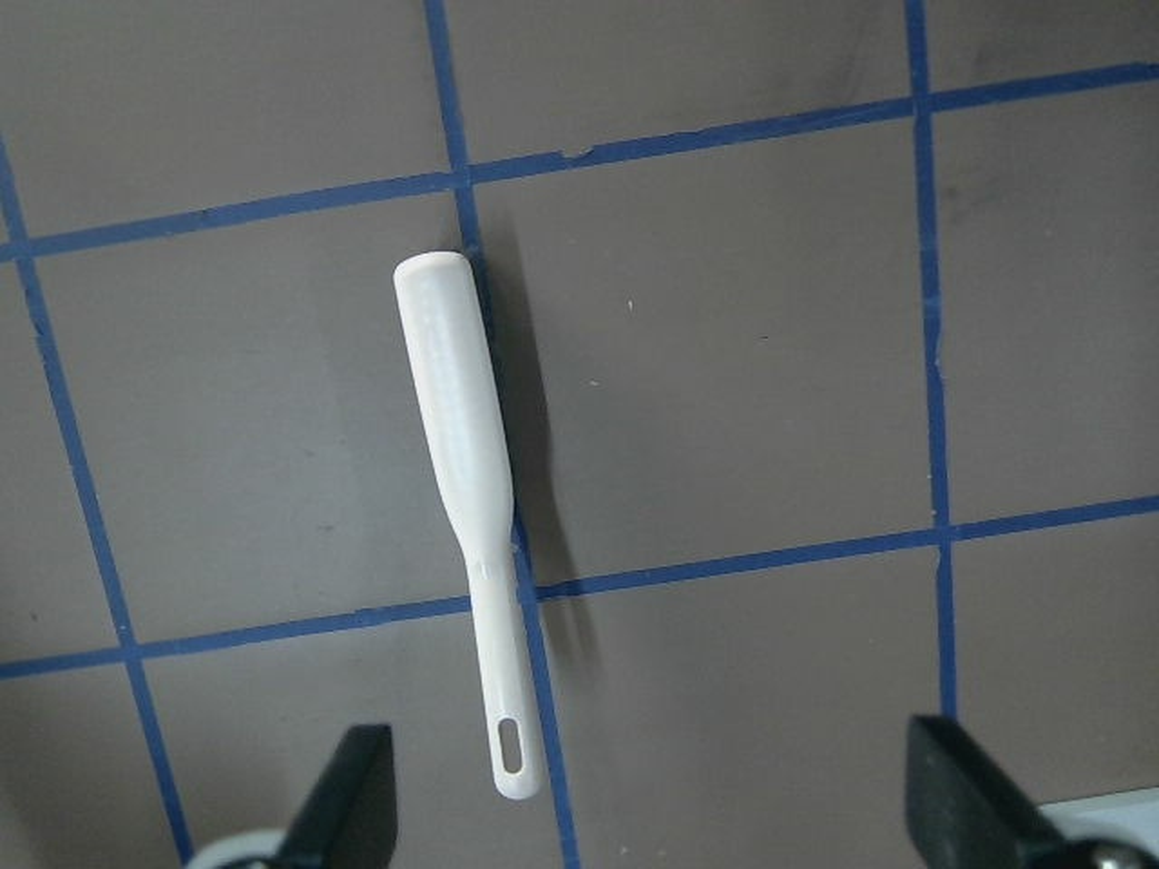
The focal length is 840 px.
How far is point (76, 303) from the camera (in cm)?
45.5
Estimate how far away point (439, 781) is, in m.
0.519
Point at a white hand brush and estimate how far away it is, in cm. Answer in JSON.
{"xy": [431, 281], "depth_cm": 40.1}
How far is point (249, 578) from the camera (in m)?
0.490
